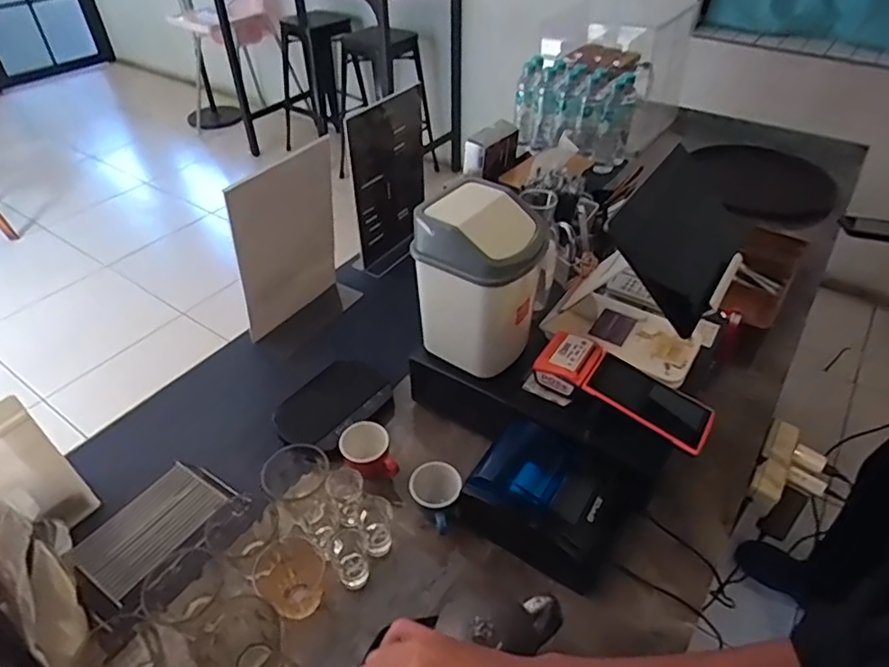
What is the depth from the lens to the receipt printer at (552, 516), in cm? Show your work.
Opposite edges: (474, 468), (610, 548)
Actual size across the view ≈ 18.9 cm
Size in pixels = sqrt((610 - 474)^2 + (548 - 468)^2) = 158 px
Focal length ≈ 570 px
Depth = focal length * actual size / size in pixels = 570 * 18.9 / 158 = 68.2 cm
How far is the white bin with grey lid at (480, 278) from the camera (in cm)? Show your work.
Opposite edges: (478, 178), (478, 378)
Actual size across the view ≈ 25.7 cm
Size in pixels = 378 - 178 = 200 px
Depth = focal length * actual size / size in pixels = 570 * 25.7 / 200 = 73.2 cm
